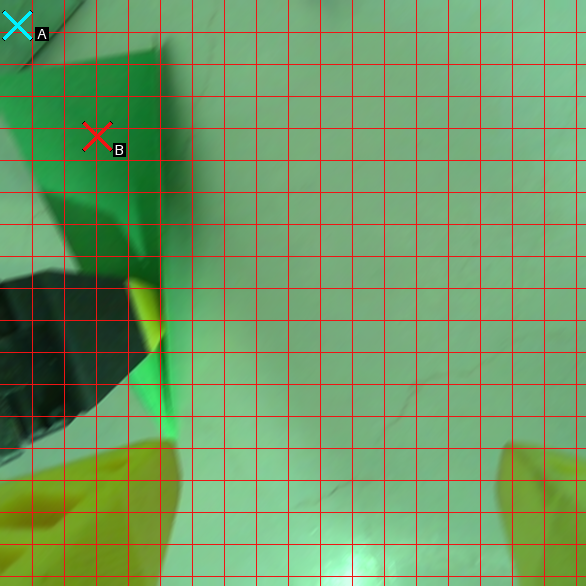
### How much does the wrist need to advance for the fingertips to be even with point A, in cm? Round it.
26

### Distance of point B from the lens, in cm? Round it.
25

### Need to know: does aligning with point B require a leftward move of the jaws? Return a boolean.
true

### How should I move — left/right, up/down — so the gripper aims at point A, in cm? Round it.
20 left, 9 up

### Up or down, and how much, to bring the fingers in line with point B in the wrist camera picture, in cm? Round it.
3 up

